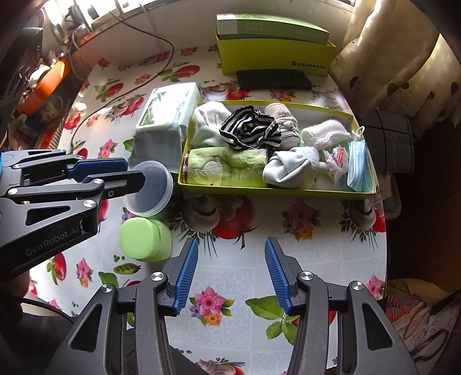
1. Pulling the sock-filled box located at (308, 115) toward the side edge of the photo it's closest to: right or left? Format: JSON
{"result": "right"}
2. Suppose a robot must pull the sock-filled box located at (308, 115), not push it, so it ends up further off-centre in the image. Which side of the sock-filled box located at (308, 115) should the gripper hold, left or right? Format: JSON
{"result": "right"}
